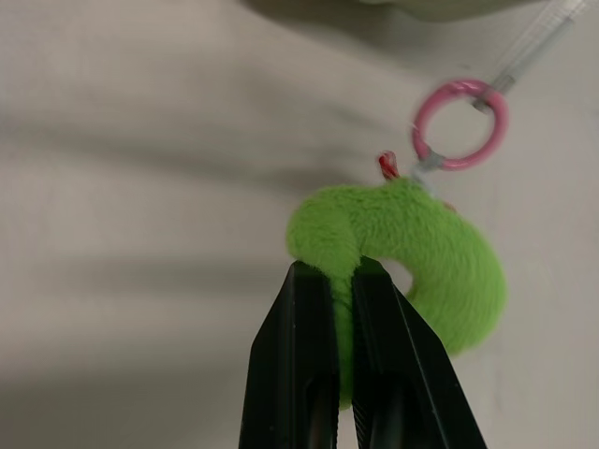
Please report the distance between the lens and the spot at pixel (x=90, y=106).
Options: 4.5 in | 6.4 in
4.5 in

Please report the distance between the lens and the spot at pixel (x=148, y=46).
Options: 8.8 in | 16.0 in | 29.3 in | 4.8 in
4.8 in

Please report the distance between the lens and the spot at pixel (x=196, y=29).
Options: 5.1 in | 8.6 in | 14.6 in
5.1 in

